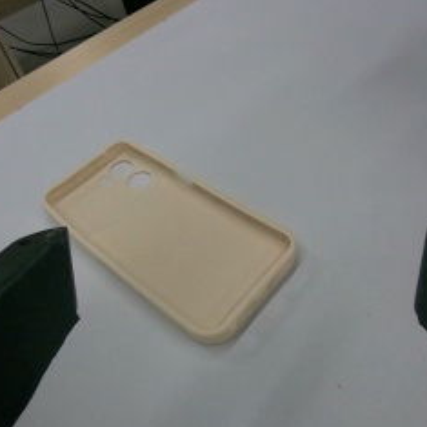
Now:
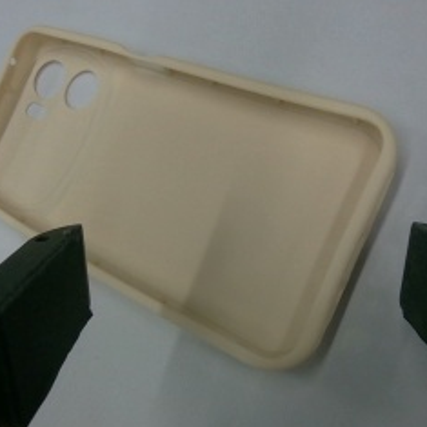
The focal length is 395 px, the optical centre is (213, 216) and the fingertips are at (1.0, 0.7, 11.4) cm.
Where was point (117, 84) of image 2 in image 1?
[161, 184]
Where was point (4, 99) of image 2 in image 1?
[88, 169]
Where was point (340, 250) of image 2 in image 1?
[256, 292]
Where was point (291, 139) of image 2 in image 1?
[247, 236]
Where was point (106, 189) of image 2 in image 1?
[135, 232]
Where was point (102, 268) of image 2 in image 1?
[119, 266]
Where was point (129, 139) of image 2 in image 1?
[158, 211]
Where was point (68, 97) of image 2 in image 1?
[129, 181]
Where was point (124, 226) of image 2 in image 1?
[139, 251]
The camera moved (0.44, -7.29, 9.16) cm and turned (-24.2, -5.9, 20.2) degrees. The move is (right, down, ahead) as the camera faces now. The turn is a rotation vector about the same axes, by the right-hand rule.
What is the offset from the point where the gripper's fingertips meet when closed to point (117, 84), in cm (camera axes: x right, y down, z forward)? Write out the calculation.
In image 1: (161, 184)
Lens distortion: small
With the camera's turn undone = (161, 184) rotated by (24.2, 5.9, -20.2) degrees = (157, 20)
Parallax in y = 20 - 84 = -64 px
Pixels from centre = 20 - 216 = -196 px
Depth = (focal length × move down - pixels from centre × move ahead) / parallax = (395 × (-7.29) - (-196) × 9.16) / (-64) = (-2879.55 - (-1795.36)) / (-64) = -1084.19 / (-64) = 16.9 cm
Right of the camera = (x - centre x) × depth / focal length = (117 - 213) × 16.9 / 395 = -4.1 cm
Down from the camera = (y - centre y) × depth / focal length = (84 - 216) × 16.9 / 395 = -5.6 cm
Offset = (right, down, depth) - fingertips = (-4.1, -5.6, 16.9) - (1.0, 0.7, 11.4) = (-5.1, -6.3, 5.5) cm
Would the fingertips close on that exact spot? no
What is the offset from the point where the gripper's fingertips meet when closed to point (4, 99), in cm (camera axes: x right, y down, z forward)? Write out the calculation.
In image 1: (88, 169)
Lens distortion: small
With the camera's turn undone = (88, 169) rotated by (24.2, 5.9, -20.2) degrees = (78, 35)
Parallax in x = 78 - 4 = 74 px
Pixels from centre = 78 - 213 = -135 px
Depth = (focal length × move right - pixels from centre × move ahead) / parallax = (395 × 0.44 - (-135) × 9.16) / 74 = (173.8 - (-1236.6)) / 74 = 1410.4 / 74 = 19.1 cm
Right of the camera ≈ -10.2 cm
Down from the camera ≈ -5.8 cm
Offset = (right, down, depth) - fingertips = (-10.2, -5.8, 19.1) - (1.0, 0.7, 11.4) = (-11.2, -6.5, 7.7) cm
Would the fingertips close on that exact spot? no
